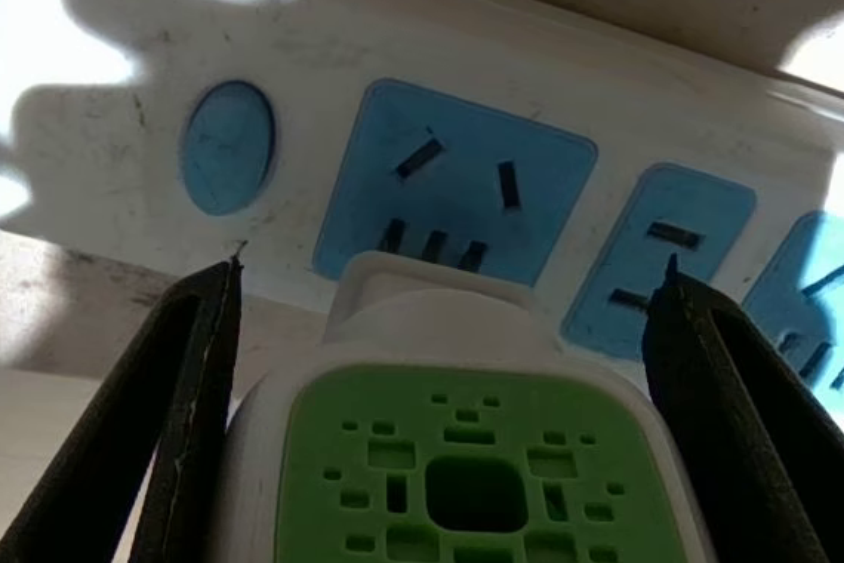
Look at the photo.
Operator: Looking at the round blue button, how wide is it?
Robot: 15 mm
Operator: How far off is the round blue button from whoever took this picture?
Robot: 150 mm
Operator: Along its longest axis, how long is the round blue button?
Robot: 21 mm
